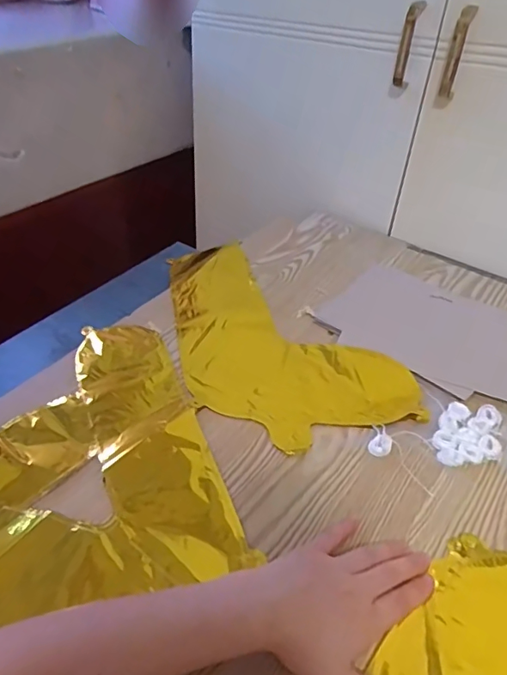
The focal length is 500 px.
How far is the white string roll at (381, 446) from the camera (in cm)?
48.3
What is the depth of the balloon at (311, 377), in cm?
63.5
